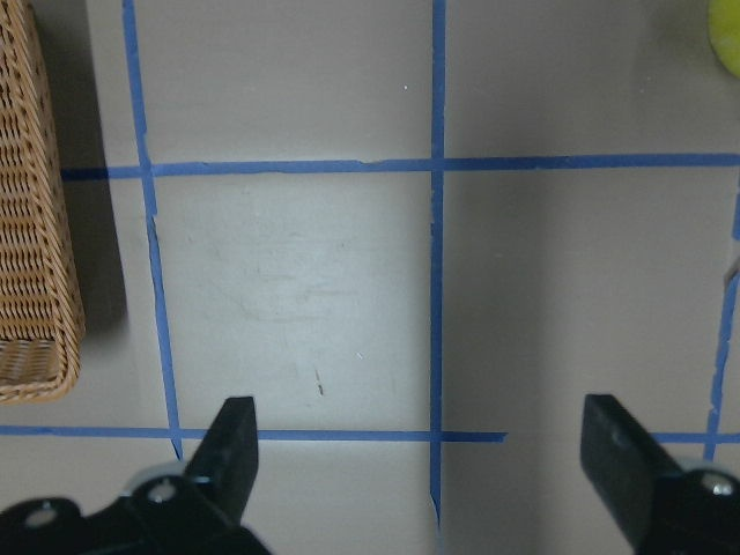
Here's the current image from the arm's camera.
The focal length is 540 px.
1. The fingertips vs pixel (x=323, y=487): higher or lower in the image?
higher
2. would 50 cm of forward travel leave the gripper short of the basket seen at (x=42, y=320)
no
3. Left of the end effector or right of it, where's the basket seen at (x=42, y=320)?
left
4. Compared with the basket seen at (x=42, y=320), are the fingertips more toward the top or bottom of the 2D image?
bottom
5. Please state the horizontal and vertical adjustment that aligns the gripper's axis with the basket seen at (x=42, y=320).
left: 30.7 cm and down: 6.2 cm
